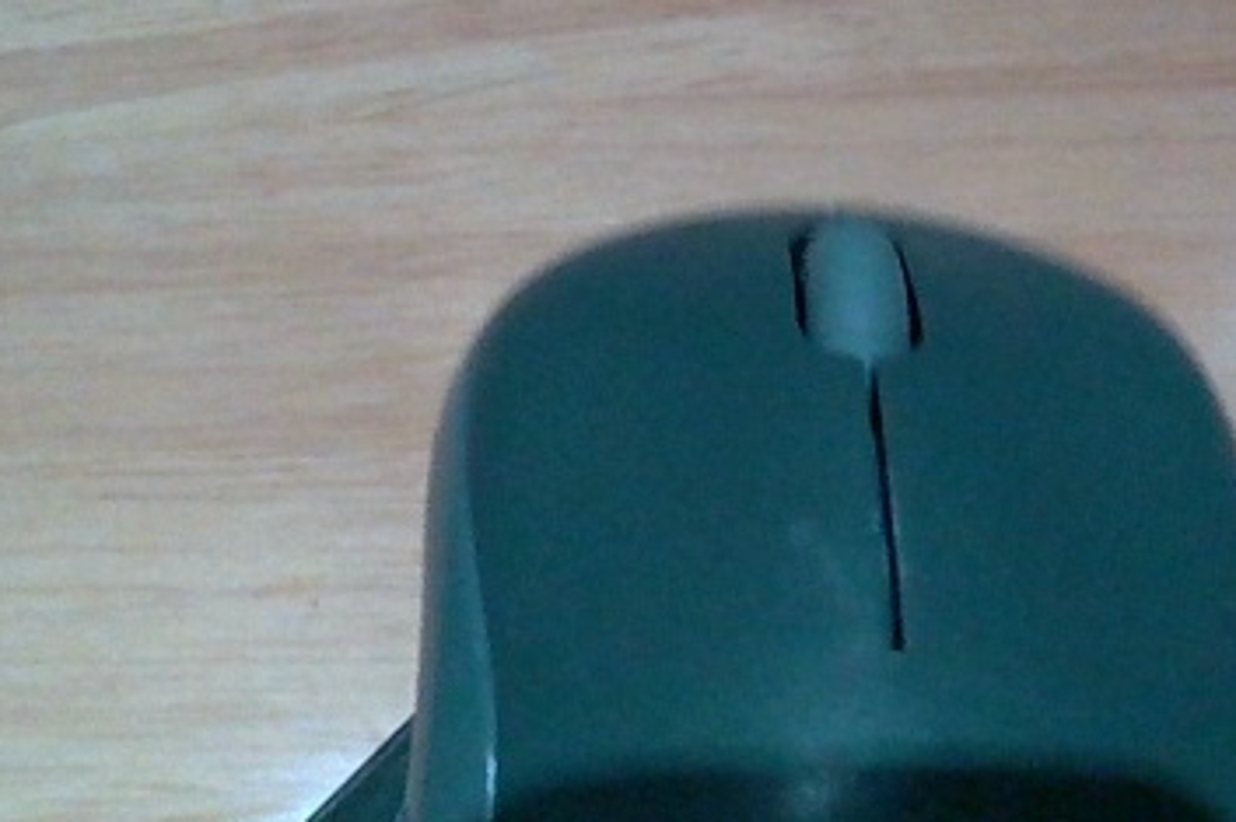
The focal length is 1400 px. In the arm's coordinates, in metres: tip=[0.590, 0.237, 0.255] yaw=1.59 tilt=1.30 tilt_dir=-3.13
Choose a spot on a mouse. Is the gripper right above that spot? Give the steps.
Mouse: pixel (870, 739)
Going straight down, the gripper lands at: (820, 748)
Error right in the picture ≈ 0.000 m
Error up in the picture ≈ -0.014 m
Picture right, in the arm's axes = (cos(yaw), sin(yaw)) = (cos(1.59), sin(1.59)) = (-0.019, 1.000)
Picture up, in the arm's axes = (-sin(yaw), cos(yaw)) = (-1.000, -0.019)
Move = error right * picture right + error up * picture up = 0.000 * (-0.019, 1.000) + (-0.014) * (-1.000, -0.019) = (0.014, 0.000) m
New position = tip + move = (0.590, 0.237) + (0.014, 0.000) = (0.604, 0.237) m
Length of the move = sqrt(0.014^2 + 0.000^2) = 0.014 m
Lined up (within 0.02 m)? 0.014 < 0.02, so yes
